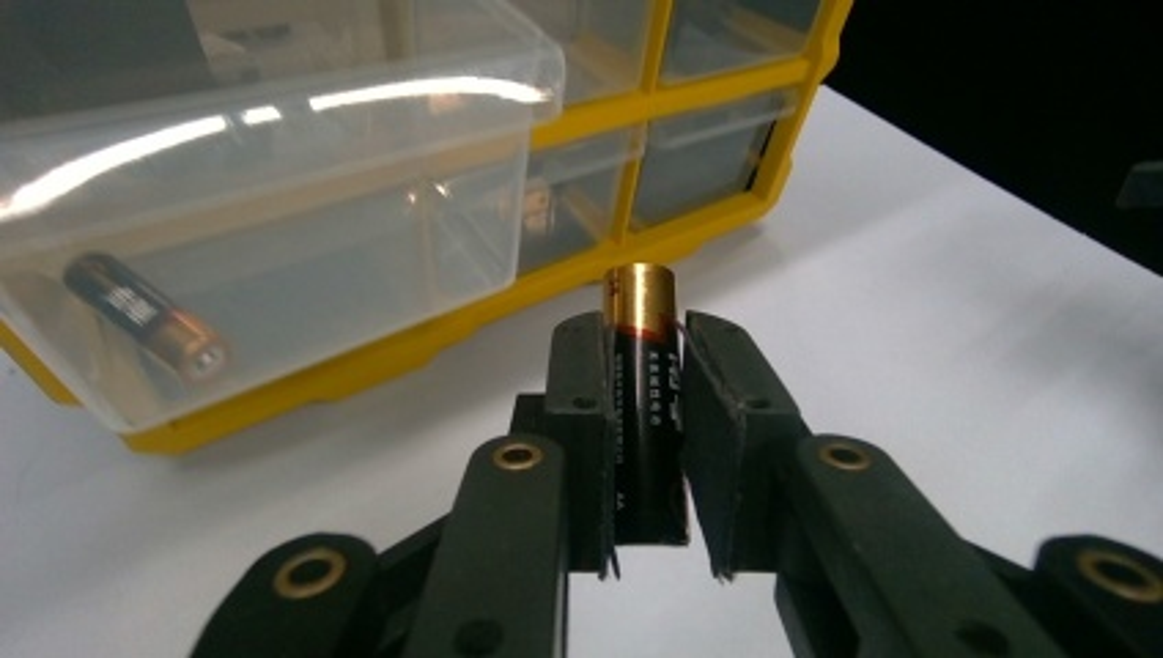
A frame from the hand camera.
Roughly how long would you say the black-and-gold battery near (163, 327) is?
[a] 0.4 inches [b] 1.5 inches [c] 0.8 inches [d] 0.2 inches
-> b
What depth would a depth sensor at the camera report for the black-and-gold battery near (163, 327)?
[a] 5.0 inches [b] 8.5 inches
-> a
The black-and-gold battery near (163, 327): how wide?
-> 0.4 inches.
